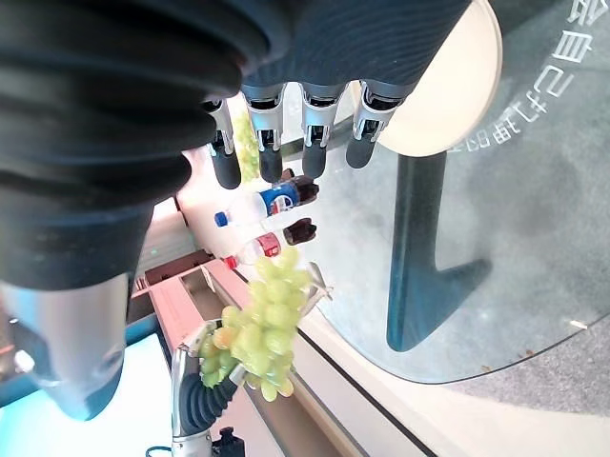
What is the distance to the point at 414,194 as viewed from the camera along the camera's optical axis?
453mm

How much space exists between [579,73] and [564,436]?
0.979 meters

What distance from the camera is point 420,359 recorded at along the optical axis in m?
0.587

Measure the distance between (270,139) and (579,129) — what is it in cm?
30.7

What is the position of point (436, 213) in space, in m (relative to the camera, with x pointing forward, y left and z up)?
(0.435, -0.205, 0.041)

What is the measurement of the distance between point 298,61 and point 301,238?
621 millimetres

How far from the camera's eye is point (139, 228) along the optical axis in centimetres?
6.1

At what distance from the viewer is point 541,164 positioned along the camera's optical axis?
31.3 centimetres

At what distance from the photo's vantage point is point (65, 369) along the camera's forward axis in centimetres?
6.3

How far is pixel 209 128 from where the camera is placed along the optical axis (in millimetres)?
65

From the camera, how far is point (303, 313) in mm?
314

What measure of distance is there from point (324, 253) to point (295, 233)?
0.088 meters

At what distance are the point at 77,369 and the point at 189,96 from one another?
0.062 metres

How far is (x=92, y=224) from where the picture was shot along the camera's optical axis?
0.167 feet

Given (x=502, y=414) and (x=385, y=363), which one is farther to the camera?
(x=502, y=414)

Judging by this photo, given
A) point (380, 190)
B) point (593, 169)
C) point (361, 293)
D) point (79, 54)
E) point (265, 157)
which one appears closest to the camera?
point (79, 54)

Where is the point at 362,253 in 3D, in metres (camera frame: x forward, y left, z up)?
(0.605, -0.140, -0.023)

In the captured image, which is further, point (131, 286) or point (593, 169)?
point (593, 169)

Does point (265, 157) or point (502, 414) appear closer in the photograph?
point (265, 157)

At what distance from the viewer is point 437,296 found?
0.491m

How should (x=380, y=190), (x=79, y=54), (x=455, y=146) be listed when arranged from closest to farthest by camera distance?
(x=79, y=54), (x=455, y=146), (x=380, y=190)

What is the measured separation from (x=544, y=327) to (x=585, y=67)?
0.933ft

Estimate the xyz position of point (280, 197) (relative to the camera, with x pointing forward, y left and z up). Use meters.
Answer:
(0.599, 0.024, 0.090)
